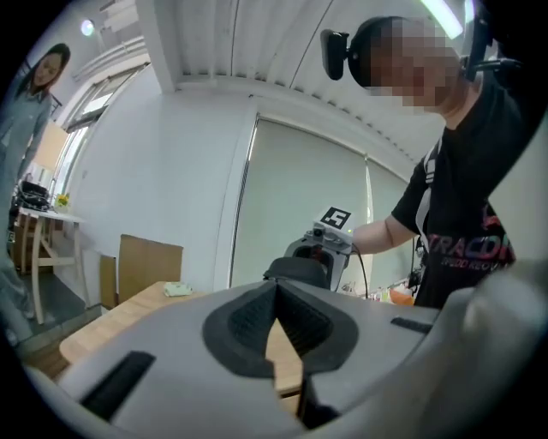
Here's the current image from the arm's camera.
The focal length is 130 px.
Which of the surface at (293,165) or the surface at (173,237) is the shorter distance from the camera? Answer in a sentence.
It's the surface at (173,237).

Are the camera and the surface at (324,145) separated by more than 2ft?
yes

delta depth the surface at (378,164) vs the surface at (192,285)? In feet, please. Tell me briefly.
By about 3ft.

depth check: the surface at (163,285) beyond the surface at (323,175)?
no

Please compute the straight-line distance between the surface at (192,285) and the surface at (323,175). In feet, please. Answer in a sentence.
It's about 5ft.

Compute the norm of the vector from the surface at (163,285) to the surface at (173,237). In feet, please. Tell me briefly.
About 1ft apart.

